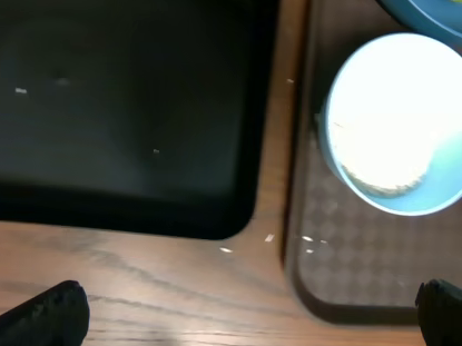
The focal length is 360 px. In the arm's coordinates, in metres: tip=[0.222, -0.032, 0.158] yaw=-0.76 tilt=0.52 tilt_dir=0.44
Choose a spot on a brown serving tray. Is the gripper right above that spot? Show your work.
Brown serving tray: at (363, 253)
Spot straight below the gripper: (202, 225)
Error right in the picture ≈ 0.125 m
Error up in the picture ≈ -0.024 m
Picture right, in the arm's axes = (cos(yaw), sin(yaw)) = (cos(-0.76), sin(-0.76)) = (0.725, -0.689)
Picture up, in the arm's axes = (-sin(yaw), cos(yaw)) = (0.689, 0.725)
Move = error right × picture right + error up × picture up = 0.125 × (0.725, -0.689) + (-0.024) × (0.689, 0.725) = (0.074, -0.104) m
Target = tip + move = (0.222, -0.032) + (0.074, -0.104) = (0.296, -0.136) m
Length of the move = √(0.074² + (-0.104)²) = 0.128 m
Lined up (within 0.02 m)? 0.128 ≥ 0.02, so no
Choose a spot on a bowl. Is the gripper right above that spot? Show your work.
Bowl: at (405, 80)
Spot straight below the gripper: (202, 225)
Error right in the picture ≈ 0.146 m
Error up in the picture ≈ 0.105 m
Picture right, in the arm's axes = (cos(yaw), sin(yaw)) = (cos(-0.76), sin(-0.76)) = (0.725, -0.689)
Picture up, in the arm's axes = (-sin(yaw), cos(yaw)) = (0.689, 0.725)
Move = error right × picture right + error up × picture up = 0.146 × (0.725, -0.689) + 0.105 × (0.689, 0.725) = (0.178, -0.024) m
Target = tip + move = (0.222, -0.032) + (0.178, -0.024) = (0.400, -0.056) m
Length of the move = √(0.178² + (-0.024)²) = 0.180 m
Lined up (within 0.02 m)? 0.180 ≥ 0.02, so no
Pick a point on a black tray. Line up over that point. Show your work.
Black tray: at (81, 76)
Spot straight below the gripper: (202, 225)
Error right in the picture ≈ -0.082 m
Error up in the picture ≈ 0.100 m
Picture right, in the arm's axes = (cos(yaw), sin(yaw)) = (cos(-0.76), sin(-0.76)) = (0.725, -0.689)
Picture up, in the arm's axes = (-sin(yaw), cos(yaw)) = (0.689, 0.725)
Move = error right × picture right + error up × picture up = -0.082 × (0.725, -0.689) + 0.100 × (0.689, 0.725) = (0.009, 0.129) m
Target = tip + move = (0.222, -0.032) + (0.009, 0.129) = (0.231, 0.097) m
Length of the move = √(0.009² + 0.129²) = 0.129 m
Lined up before moving (within 0.02 m)? 0.129 ≥ 0.02, so no
